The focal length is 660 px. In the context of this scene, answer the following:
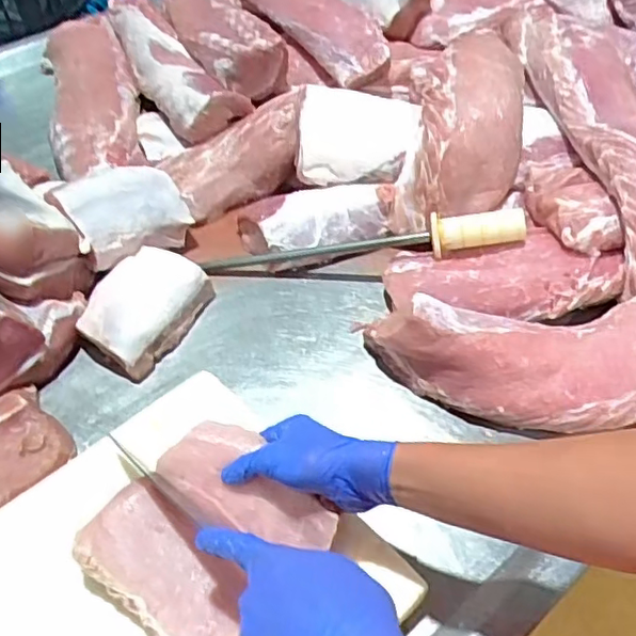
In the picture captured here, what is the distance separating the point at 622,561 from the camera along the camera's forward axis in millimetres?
388

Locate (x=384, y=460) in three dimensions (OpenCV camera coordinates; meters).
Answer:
(0.049, 0.104, 0.487)

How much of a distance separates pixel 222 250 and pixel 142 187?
0.127 meters

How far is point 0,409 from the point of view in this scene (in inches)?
25.11

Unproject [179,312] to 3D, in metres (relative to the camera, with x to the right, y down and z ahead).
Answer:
(-0.154, -0.007, 0.739)

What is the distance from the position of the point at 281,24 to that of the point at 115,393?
57.1cm

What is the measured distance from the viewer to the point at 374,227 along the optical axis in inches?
32.18

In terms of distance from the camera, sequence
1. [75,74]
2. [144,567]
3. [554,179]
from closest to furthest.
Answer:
[144,567], [554,179], [75,74]

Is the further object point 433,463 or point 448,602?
point 448,602

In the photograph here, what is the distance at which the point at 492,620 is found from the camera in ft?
1.703

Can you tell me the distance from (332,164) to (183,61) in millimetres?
318

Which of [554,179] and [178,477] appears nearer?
[178,477]

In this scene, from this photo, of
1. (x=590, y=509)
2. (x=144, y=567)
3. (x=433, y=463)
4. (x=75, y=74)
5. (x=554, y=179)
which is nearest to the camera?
(x=590, y=509)

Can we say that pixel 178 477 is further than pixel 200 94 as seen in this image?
No

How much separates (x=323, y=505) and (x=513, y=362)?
0.243 meters

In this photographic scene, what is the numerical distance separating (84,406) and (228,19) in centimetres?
59.2

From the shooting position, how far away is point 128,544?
528 millimetres

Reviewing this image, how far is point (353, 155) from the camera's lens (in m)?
0.808

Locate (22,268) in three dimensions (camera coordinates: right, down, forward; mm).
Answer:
(-310, -52, 698)

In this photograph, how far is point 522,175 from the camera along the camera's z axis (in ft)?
2.628

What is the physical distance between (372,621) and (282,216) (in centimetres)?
53.8

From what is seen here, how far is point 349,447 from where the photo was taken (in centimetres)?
50.0

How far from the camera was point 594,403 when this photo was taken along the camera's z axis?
24.78 inches
